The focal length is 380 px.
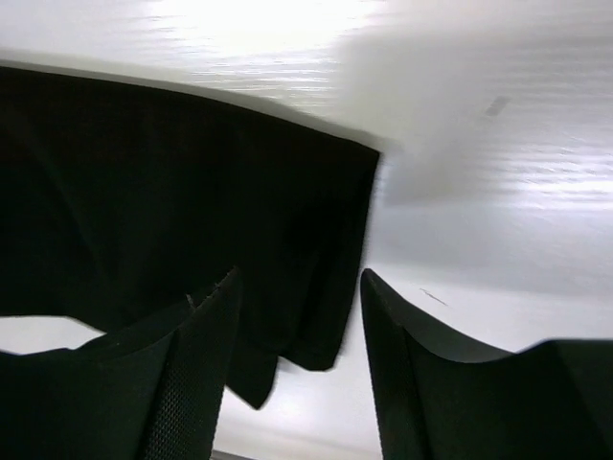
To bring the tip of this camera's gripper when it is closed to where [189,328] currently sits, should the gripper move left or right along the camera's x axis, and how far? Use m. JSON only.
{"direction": "left", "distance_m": 0.024}

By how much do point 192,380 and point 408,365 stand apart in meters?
0.05

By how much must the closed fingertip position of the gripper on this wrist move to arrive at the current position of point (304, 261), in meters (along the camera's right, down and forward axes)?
(0.000, -0.002, 0.040)

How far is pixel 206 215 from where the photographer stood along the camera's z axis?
188 mm

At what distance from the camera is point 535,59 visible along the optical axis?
12.2cm

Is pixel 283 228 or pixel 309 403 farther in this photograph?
pixel 309 403

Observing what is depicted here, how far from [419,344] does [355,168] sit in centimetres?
9.6

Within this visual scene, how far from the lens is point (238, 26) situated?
14.2 centimetres

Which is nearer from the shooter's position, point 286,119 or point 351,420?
point 286,119

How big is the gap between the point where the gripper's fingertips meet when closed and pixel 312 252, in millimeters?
38

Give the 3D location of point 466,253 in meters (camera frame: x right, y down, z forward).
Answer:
(0.069, 0.012, 0.170)

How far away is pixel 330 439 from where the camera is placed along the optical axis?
0.993ft

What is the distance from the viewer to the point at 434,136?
145mm

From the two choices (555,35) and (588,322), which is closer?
(555,35)

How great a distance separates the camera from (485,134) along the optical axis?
139 millimetres

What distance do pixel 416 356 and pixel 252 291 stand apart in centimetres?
14.9

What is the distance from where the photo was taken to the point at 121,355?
0.07m

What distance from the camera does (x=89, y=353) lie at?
6.7 cm

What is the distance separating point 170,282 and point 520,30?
0.21 m

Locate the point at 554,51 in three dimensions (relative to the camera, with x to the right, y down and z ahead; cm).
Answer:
(7.7, -5.6, 11.9)

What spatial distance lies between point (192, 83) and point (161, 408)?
0.434 feet

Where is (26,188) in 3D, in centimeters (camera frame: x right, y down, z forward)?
(-16.6, -2.2, 21.3)

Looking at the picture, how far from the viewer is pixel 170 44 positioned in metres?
0.15

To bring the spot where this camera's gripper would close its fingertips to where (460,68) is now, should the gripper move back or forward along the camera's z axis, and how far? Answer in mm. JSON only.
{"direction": "back", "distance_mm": 20}

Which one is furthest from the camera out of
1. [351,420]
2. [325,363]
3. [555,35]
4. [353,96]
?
[351,420]

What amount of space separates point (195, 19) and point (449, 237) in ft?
0.45

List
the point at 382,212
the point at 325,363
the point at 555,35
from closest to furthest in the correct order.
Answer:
1. the point at 555,35
2. the point at 382,212
3. the point at 325,363
